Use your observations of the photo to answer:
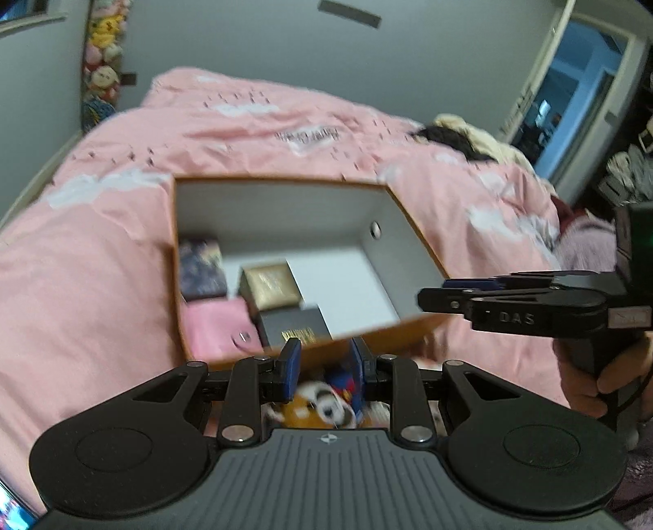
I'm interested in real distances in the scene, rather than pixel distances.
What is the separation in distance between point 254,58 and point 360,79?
0.715m

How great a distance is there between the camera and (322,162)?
1.811 feet

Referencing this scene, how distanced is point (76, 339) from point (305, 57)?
200.4 cm

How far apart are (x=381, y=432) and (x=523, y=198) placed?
810mm

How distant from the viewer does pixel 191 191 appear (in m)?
0.315

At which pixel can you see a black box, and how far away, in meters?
(295, 329), 0.316 meters

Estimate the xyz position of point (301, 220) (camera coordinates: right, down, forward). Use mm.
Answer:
(-40, -72, 437)

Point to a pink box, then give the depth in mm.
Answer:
(215,329), 299 mm

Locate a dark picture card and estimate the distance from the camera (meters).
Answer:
[203,269], 0.335 meters

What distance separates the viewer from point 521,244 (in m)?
0.388

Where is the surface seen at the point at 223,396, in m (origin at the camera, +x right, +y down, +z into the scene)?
(-0.034, 0.041, 0.090)

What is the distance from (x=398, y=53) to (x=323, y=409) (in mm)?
2149

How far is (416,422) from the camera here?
65 millimetres

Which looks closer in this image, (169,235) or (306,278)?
(169,235)

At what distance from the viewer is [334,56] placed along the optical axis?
161.5 centimetres

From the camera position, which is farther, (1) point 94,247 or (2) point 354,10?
(2) point 354,10

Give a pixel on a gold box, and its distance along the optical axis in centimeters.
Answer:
(271,286), 33.3 centimeters

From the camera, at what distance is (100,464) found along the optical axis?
3.8 centimetres

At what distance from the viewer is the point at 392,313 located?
422 millimetres

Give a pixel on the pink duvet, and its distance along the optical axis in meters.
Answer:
(102, 260), 0.217 meters

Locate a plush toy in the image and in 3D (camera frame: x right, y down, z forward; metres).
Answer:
(323, 402), at (-0.006, 0.116, 0.255)

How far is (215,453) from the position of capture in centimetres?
5.3

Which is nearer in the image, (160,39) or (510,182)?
(510,182)
